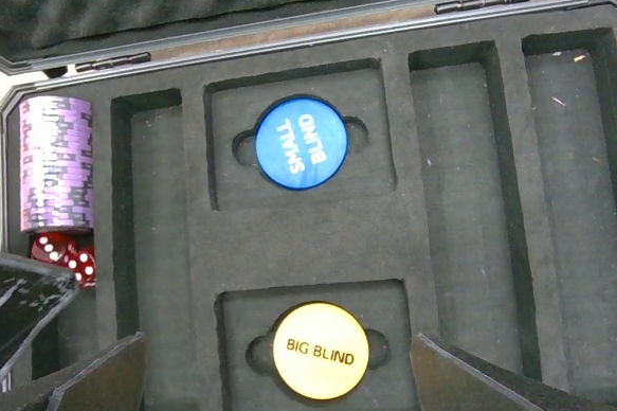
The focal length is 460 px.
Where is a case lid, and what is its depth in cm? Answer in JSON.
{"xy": [42, 19], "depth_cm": 24.7}
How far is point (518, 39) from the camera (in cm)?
21.3
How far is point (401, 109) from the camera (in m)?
0.218
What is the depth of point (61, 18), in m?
0.247
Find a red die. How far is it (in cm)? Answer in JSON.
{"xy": [55, 245], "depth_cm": 24.4}
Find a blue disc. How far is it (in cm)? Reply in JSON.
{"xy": [302, 133], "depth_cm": 24.3}
